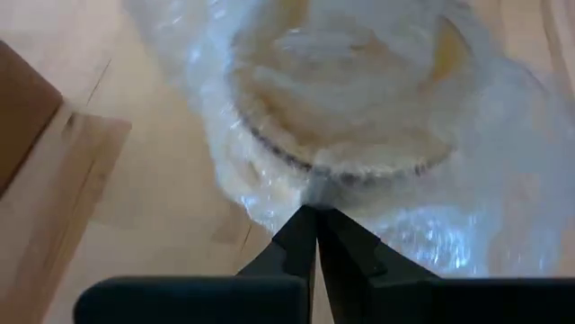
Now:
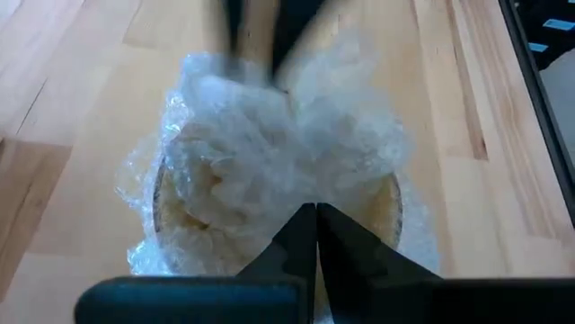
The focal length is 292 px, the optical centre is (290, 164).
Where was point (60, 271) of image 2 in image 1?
[120, 242]
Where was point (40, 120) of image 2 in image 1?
[106, 95]
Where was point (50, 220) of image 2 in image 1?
[112, 192]
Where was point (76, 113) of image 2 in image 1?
[138, 90]
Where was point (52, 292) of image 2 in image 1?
[112, 262]
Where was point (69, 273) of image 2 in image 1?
[128, 245]
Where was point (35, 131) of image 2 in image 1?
[101, 106]
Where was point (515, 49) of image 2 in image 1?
out of view
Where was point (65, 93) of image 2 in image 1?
[128, 69]
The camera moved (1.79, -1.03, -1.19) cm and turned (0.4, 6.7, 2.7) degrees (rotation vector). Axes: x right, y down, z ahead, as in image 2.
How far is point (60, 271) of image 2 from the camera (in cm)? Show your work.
In image 1: (120, 242)
Lens distortion: small
With the camera's turn undone = (120, 242) rotated by (-0.4, -6.7, -2.7) degrees = (75, 260)
Shift in x = 75 - 60 = 15 px
Pixels from centre = 75 - 290 = -215 px
Depth = (focal length · move right - pixels from centre · move ahead) / shift = (292 · 1.79 - (-215) · (-1.19)) / 15 = (522.68 - 255.85) / 15 = 266.83 / 15 = 17.8 cm
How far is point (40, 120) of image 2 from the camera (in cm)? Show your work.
In image 1: (106, 95)
Lens distortion: small
With the camera's turn undone = (106, 95) rotated by (-0.4, -6.7, -2.7) degrees = (51, 102)
Shift in y = 102 - 120 = -18 px
Pixels from centre = 102 - 164 = -62 px
Depth = (focal length · move down - pixels from centre · move ahead) / shift = (292 · (-1.03) - (-62) · (-1.19)) / (-18) = (-300.76 - 73.78) / (-18) = -374.54 / (-18) = 20.8 cm
